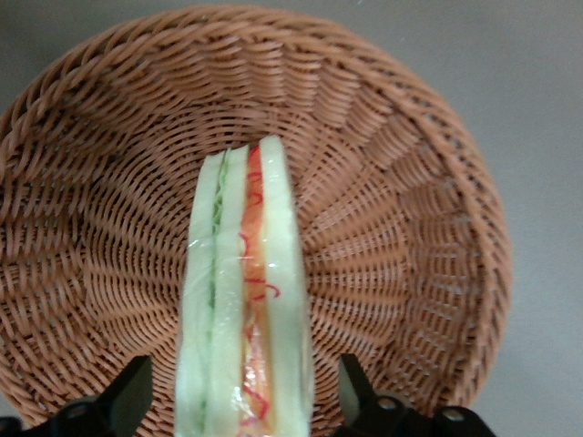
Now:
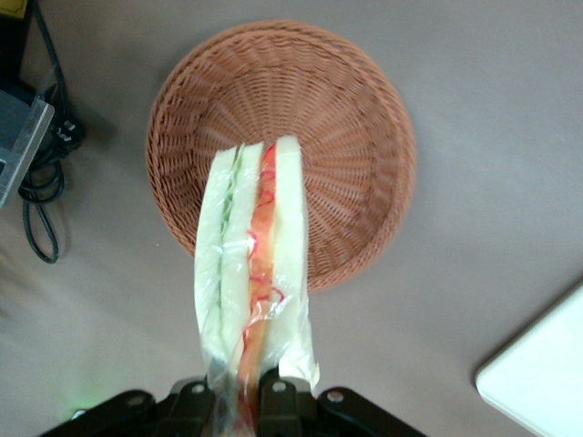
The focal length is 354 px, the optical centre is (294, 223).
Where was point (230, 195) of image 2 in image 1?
moved
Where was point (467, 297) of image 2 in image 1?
out of view
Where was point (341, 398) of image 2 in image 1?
on the gripper
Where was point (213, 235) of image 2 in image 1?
moved
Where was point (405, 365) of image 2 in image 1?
out of view
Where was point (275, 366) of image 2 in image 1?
moved
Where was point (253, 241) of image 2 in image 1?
moved
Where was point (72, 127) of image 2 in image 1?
out of view
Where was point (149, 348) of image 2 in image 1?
out of view
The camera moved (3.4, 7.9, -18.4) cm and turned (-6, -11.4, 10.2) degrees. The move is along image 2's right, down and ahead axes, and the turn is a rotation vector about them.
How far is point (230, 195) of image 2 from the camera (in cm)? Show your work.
In image 1: it moved, so can't triangulate
Depth by eye ≈ 14.9 cm
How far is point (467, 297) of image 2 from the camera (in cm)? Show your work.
In image 1: out of view, so can't triangulate
Depth by eye ≈ 44.8 cm
